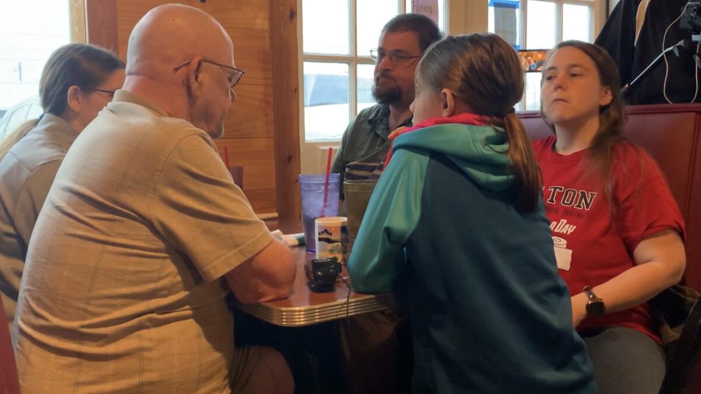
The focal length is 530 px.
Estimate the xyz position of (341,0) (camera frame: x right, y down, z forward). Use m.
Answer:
(-0.04, -0.92, 2.52)

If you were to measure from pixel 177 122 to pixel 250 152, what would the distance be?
4.78ft

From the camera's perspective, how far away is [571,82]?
1472 mm

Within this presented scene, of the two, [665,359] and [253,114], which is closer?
[665,359]

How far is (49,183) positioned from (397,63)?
3.88ft

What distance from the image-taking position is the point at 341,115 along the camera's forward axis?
2.63 metres

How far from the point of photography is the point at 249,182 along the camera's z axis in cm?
240

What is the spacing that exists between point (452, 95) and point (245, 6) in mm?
1558

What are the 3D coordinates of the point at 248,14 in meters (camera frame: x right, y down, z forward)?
(-0.44, -0.79, 2.33)

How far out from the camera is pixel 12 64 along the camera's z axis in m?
2.00

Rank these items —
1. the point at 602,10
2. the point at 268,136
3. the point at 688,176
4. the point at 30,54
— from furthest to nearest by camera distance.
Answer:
the point at 602,10, the point at 268,136, the point at 30,54, the point at 688,176

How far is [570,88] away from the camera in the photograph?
4.80ft

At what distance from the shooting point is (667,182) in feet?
4.61

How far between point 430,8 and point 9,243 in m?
2.18

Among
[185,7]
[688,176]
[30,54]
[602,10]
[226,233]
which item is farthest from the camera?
[602,10]

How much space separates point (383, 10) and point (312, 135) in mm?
705

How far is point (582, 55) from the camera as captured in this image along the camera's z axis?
149 cm

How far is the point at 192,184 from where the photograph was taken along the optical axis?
0.90 meters

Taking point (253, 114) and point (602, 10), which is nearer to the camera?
point (253, 114)

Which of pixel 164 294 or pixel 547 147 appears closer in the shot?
pixel 164 294

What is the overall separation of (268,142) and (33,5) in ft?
3.39

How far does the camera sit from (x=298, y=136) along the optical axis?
2.47m

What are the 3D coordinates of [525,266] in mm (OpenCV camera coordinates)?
(320, 127, 974)
